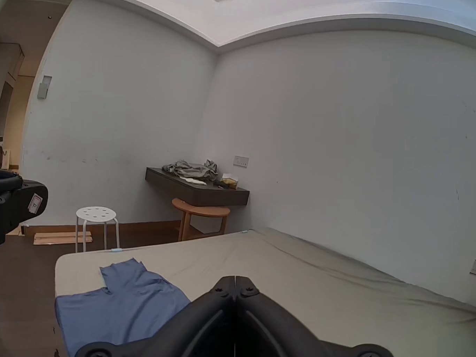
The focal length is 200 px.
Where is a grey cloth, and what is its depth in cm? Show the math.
Position in the image: (184, 169)
Opposite edges: (169, 164), (217, 171)
Span in pixels = √((217 − 169)² + (171 − 164)²) = 49 px
Physical span ≈ 47.8 cm
Depth = focal length × physical span ÷ span in pixels = 200 × 47.8 ÷ 49 = 195.1 cm
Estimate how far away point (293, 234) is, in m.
1.52
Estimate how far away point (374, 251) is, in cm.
109.3
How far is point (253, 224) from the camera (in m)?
1.78
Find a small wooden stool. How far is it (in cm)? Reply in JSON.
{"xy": [187, 210], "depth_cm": 128.4}
